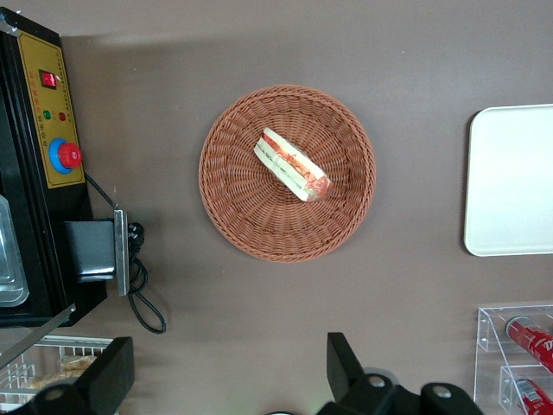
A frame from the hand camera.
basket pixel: (251, 207)
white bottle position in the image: not in this picture
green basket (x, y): not in frame
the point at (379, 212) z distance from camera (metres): 0.613
